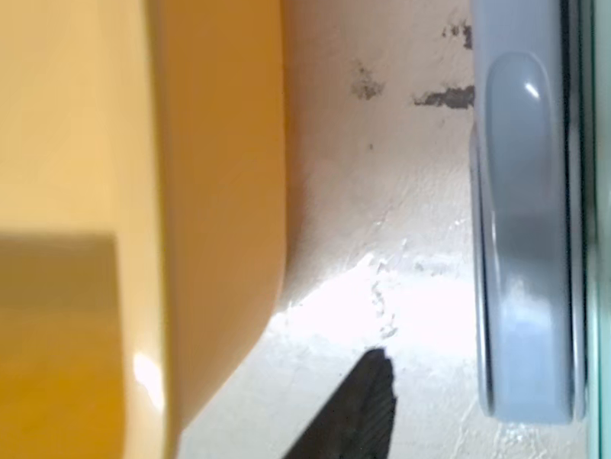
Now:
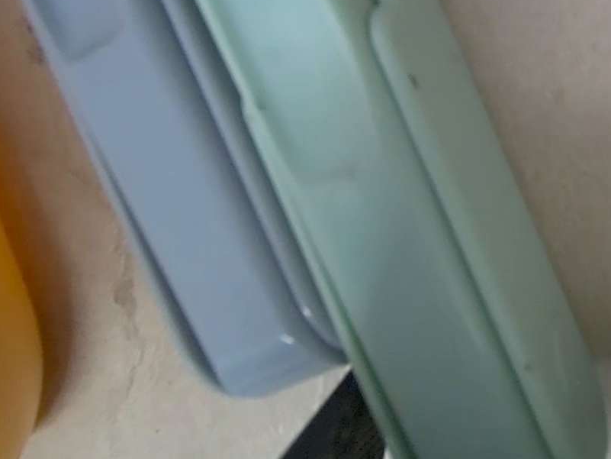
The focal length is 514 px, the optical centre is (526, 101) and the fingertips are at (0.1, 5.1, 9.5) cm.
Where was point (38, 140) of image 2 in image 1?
[331, 146]
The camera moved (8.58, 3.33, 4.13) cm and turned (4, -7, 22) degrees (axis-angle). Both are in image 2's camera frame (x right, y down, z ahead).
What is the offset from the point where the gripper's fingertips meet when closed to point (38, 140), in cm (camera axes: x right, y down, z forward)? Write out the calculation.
Match in image 1: (331, 146)
Lens distortion: small
Without the rotation = (331, 146) rotated by (-4, 7, -22) degrees = (433, 236)
Shift in x = 433 − 38 = 395 px
Pixels from centre = 433 − 526 = -93 px
Depth = (focal length × move right − pixels from centre × move ahead) ÷ shift = (514 × 8.58 − (-93) × 4.13) ÷ 395 = (4410.12 − (-384.09)) ÷ 395 = 4794.21 ÷ 395 = 12.1 cm
Right of the camera = (x − centre x) × depth ÷ focal length = (38 − 526) × 12.1 ÷ 514 = -11.5 cm
Down from the camera = (y − centre y) × depth ÷ focal length = (140 − 101) × 12.1 ÷ 514 = 0.9 cm
Offset = (right, down, depth) − fingertips = (-11.5, 0.9, 12.1) − (0.1, 5.1, 9.5) = (-11.6, -4.2, 2.6) cm
If I closed now, would that point be between the fingertips? no
